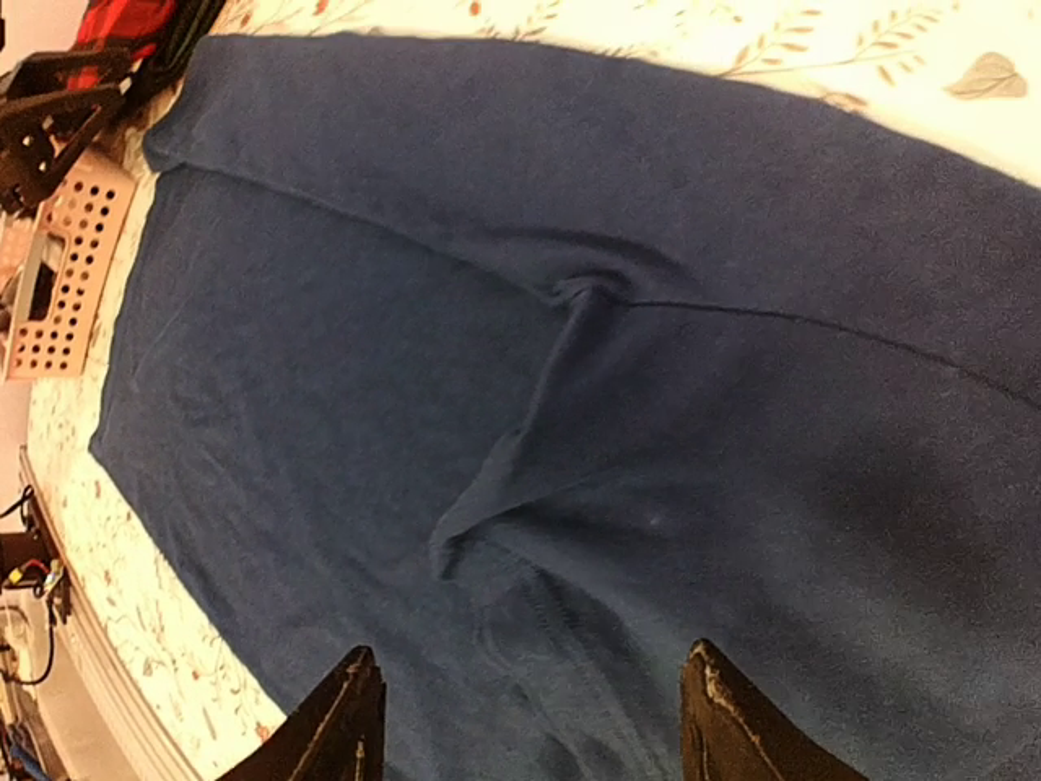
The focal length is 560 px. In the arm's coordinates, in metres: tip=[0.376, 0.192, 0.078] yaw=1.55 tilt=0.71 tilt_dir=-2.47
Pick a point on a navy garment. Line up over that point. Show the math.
Navy garment: pixel (537, 370)
Going straight down, the gripper lands at: (637, 587)
Offset right in the picture ≈ -0.032 m
Offset up in the picture ≈ 0.064 m
Picture right, in the arm's axes = (cos(yaw), sin(yaw)) = (cos(1.55), sin(1.55)) = (0.021, 1.000)
Picture up, in the arm's axes = (-sin(yaw), cos(yaw)) = (-1.000, 0.021)
Move = offset right * picture right + offset up * picture up = -0.032 * (0.021, 1.000) + 0.064 * (-1.000, 0.021) = (-0.065, -0.031) m
Goal = tip + move = (0.376, 0.192) + (-0.065, -0.031) = (0.311, 0.161) m
Length of the move = sqrt((-0.065)^2 + (-0.031)^2) = 0.072 m
Lined up before moving (within 0.02 m)? 0.072 >= 0.02, so no
